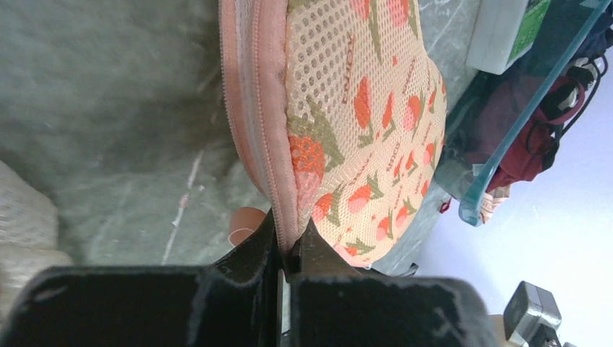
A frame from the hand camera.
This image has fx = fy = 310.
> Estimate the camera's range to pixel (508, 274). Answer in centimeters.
Roughly 61.4 cm
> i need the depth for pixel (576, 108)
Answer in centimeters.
Roughly 38.8 cm
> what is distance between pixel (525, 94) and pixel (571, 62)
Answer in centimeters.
Roughly 12.0 cm
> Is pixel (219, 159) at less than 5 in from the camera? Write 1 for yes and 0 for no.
0
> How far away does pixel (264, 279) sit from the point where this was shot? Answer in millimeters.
Roughly 68 mm
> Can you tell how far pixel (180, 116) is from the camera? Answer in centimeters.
Roughly 15.6 cm
